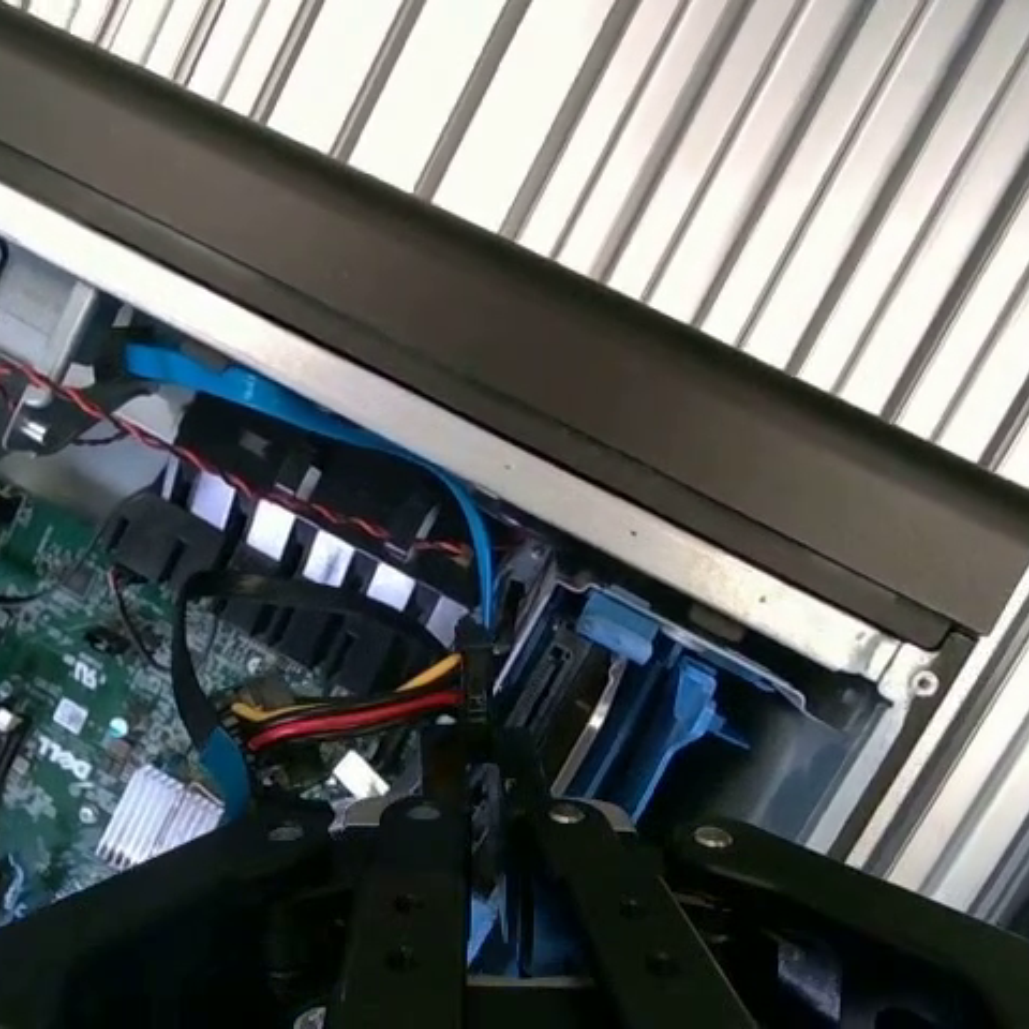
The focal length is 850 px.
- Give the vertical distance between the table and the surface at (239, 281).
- 17.1 cm.
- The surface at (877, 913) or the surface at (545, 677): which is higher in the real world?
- The surface at (877, 913).
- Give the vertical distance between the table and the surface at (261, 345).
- 17.1 cm.
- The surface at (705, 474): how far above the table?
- 17.3 cm.
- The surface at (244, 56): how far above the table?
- 0.0 cm.
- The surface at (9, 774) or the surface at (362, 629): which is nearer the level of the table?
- The surface at (9, 774).
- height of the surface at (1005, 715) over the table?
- 0.0 cm.
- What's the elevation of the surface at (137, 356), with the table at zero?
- 14.9 cm.
